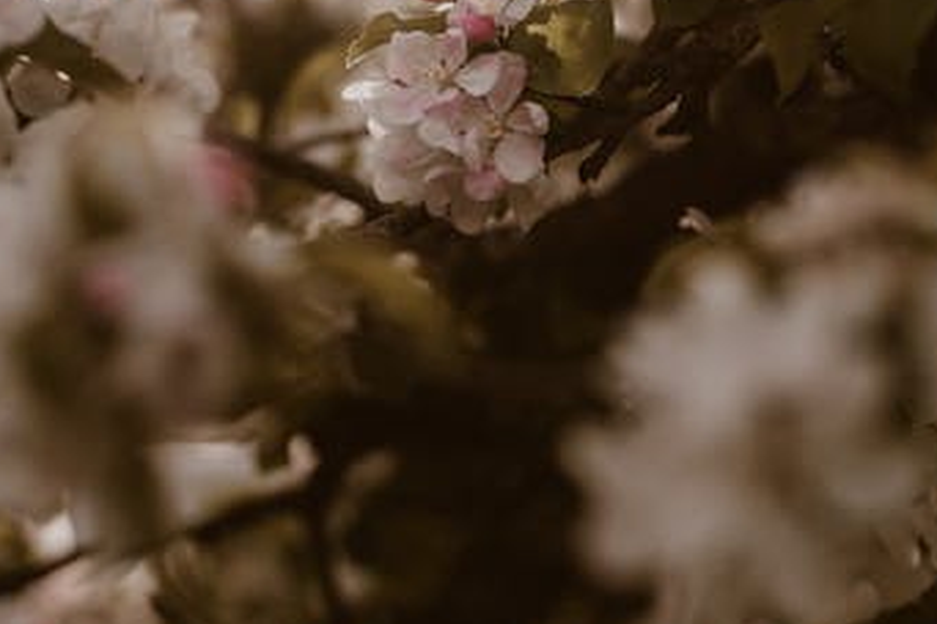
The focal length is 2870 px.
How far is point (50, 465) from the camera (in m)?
0.50
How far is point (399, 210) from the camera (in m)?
0.78
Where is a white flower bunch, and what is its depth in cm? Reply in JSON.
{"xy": [822, 402], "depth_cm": 47.4}
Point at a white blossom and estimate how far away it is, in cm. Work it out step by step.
Pixel: (111, 303)
Opposite edges: (50, 507), (166, 105)
Size in the image = √((166 - 50)² + (507 - 105)²) = 418 px
Physical size ≈ 7.3 cm
Depth = focal length × physical size / size in the image = 2870 × 7.3 / 418 = 50.1 cm
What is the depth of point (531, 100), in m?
0.76
